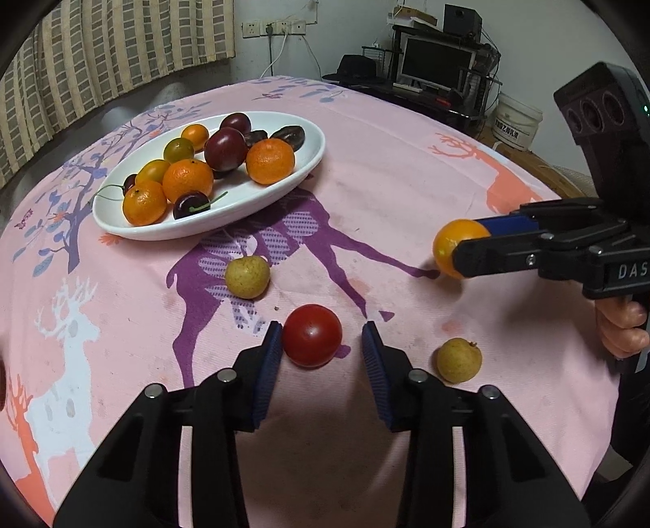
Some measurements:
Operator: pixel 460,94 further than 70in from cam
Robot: No
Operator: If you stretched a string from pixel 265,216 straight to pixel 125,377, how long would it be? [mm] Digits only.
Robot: 157
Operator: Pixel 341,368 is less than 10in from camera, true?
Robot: Yes
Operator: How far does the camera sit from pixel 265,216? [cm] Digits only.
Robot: 19.3
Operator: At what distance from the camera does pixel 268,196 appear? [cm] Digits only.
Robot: 16.3
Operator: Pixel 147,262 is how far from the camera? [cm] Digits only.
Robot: 16.0
